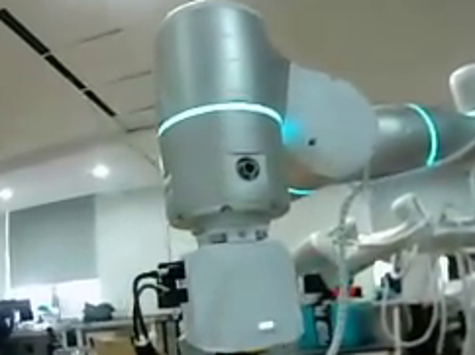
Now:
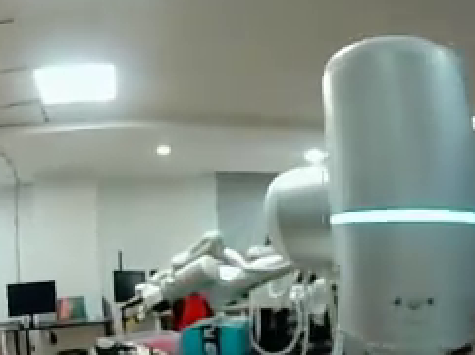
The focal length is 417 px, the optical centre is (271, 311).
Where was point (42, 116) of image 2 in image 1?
hidden
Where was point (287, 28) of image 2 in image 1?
[396, 8]
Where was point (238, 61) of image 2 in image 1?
[358, 48]
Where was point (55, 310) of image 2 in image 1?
hidden
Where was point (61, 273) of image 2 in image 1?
hidden
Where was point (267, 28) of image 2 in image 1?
[376, 10]
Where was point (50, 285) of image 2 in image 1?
hidden
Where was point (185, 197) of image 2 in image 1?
[335, 192]
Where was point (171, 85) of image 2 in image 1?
hidden
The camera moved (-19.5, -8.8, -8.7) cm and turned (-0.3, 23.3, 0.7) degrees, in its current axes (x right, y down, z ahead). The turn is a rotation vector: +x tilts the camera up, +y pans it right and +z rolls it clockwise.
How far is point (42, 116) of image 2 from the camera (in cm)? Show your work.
In image 1: hidden, so can't triangulate
Estimated depth ≈ 291.8 cm
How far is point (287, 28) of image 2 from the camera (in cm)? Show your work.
In image 1: (396, 8)
Lens distortion: too large to triangulate
Estimated depth ≈ 216.3 cm
